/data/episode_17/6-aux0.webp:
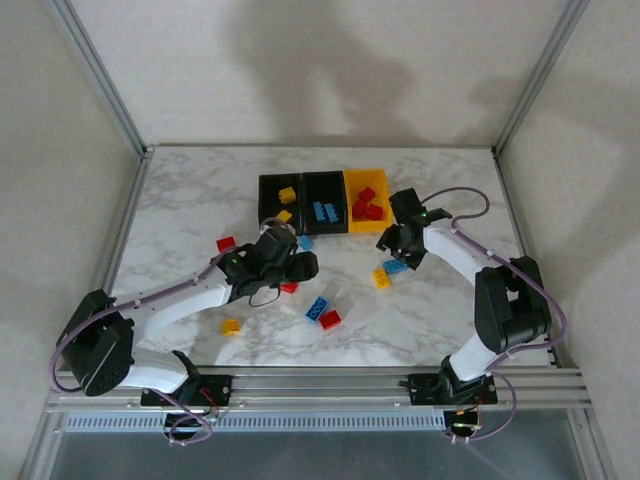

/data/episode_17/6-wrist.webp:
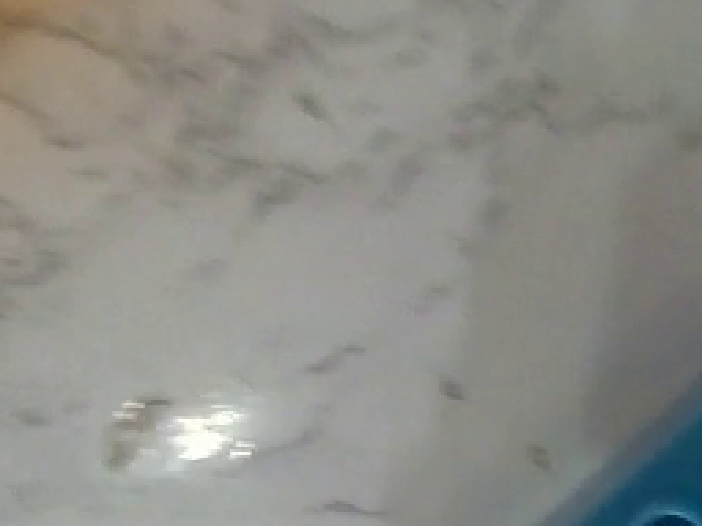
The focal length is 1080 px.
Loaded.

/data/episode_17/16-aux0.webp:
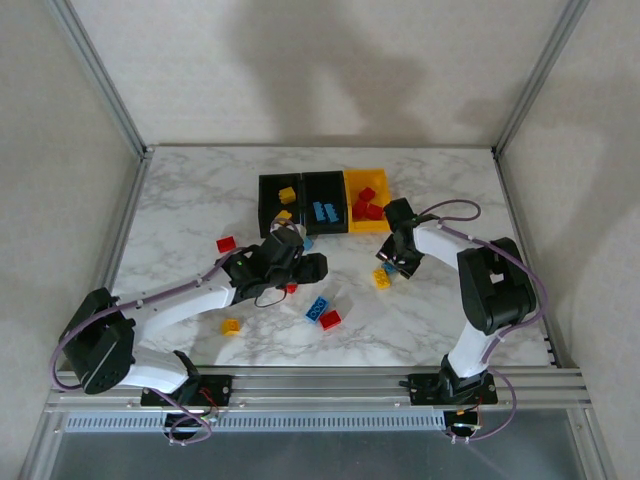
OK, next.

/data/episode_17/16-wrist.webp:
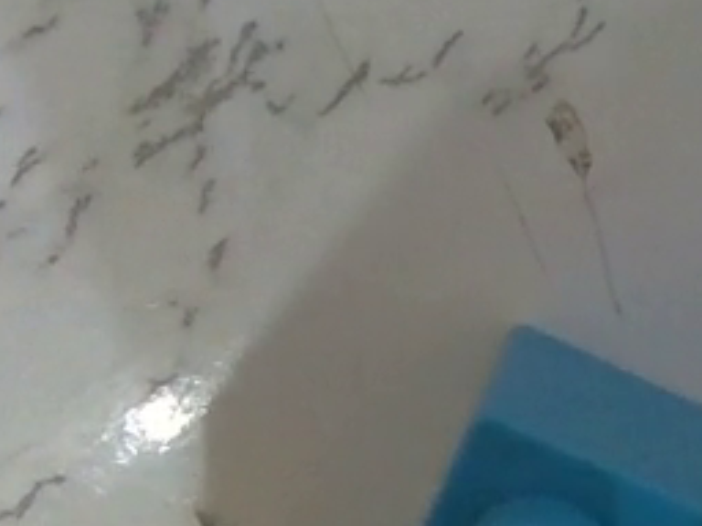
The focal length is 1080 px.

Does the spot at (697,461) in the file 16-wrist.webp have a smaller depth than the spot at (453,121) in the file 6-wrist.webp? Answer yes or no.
yes
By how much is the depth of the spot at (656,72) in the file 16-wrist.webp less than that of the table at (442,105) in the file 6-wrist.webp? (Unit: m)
0.061 meters
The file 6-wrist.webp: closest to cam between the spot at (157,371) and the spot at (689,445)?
the spot at (689,445)
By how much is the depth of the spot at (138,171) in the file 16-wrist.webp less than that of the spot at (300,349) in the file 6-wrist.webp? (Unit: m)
0.060 meters
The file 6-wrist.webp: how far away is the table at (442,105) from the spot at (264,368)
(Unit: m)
roughly 0.044 meters
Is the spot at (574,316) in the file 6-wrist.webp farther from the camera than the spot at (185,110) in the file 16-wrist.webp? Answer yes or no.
yes
